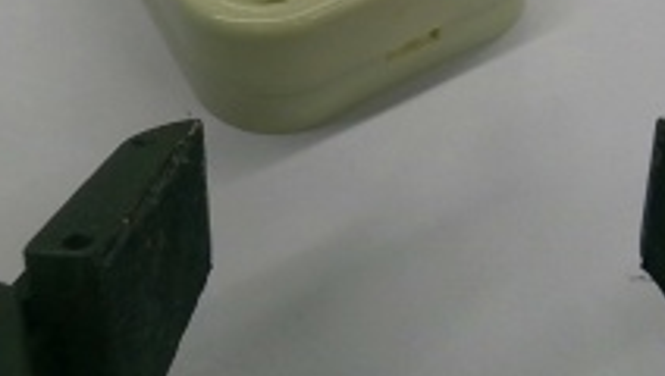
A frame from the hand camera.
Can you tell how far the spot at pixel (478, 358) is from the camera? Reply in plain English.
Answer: The estimated depth of the spot at pixel (478, 358) from the camera is 5.0 inches.
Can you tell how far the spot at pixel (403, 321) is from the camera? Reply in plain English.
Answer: The estimated depth of the spot at pixel (403, 321) from the camera is 5.1 inches.
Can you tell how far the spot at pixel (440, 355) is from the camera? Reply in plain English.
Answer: The estimated depth of the spot at pixel (440, 355) from the camera is 5.0 inches.
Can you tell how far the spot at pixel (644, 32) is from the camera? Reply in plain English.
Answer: The estimated depth of the spot at pixel (644, 32) from the camera is 6.3 inches.
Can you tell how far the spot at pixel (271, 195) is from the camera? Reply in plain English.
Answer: The estimated depth of the spot at pixel (271, 195) from the camera is 5.6 inches.
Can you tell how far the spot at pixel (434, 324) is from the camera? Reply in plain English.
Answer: The estimated depth of the spot at pixel (434, 324) from the camera is 5.1 inches.
